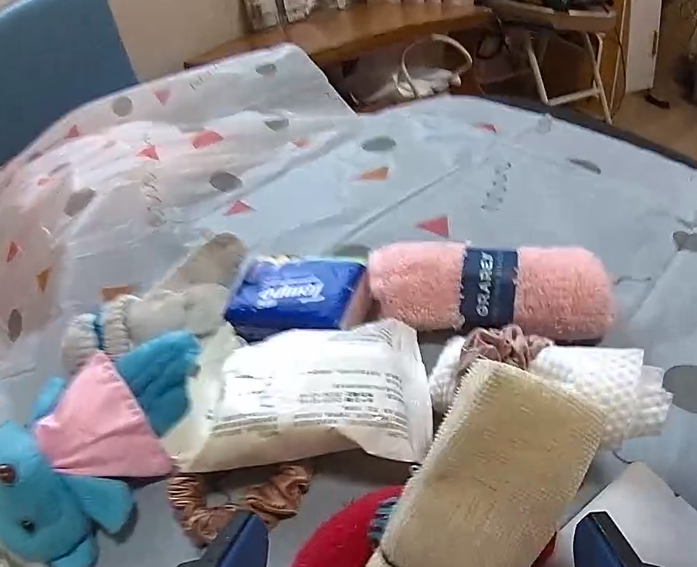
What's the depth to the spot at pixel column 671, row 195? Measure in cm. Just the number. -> 31
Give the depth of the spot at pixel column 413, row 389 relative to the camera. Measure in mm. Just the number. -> 196
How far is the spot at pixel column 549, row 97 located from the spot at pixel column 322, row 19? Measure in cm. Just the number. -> 106
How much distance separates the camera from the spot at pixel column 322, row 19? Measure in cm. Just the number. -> 107
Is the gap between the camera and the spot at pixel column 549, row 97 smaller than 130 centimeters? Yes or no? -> No
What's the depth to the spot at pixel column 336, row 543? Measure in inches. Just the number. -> 6
